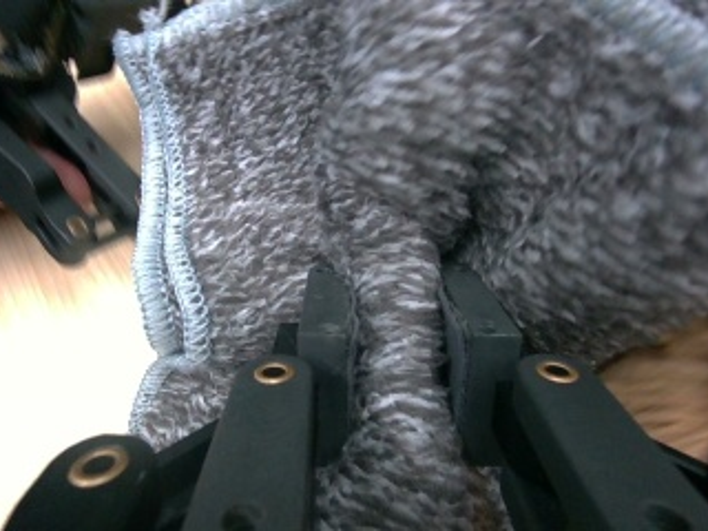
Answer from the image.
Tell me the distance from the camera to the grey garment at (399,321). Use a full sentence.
Relative to the camera, the grey garment at (399,321) sits at a depth of 8.7 centimetres.
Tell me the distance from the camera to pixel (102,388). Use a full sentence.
Relative to the camera, pixel (102,388) sits at a depth of 18.6 centimetres.
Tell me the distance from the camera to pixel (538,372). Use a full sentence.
Relative to the camera, pixel (538,372) sits at a depth of 7.1 centimetres.
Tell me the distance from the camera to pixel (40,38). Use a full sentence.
Relative to the camera, pixel (40,38) sits at a depth of 15.4 centimetres.
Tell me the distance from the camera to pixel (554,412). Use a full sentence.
Relative to the camera, pixel (554,412) sits at a depth of 6.3 centimetres.
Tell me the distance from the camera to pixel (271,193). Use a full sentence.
Relative to the camera, pixel (271,193) sits at a depth of 11.7 centimetres.
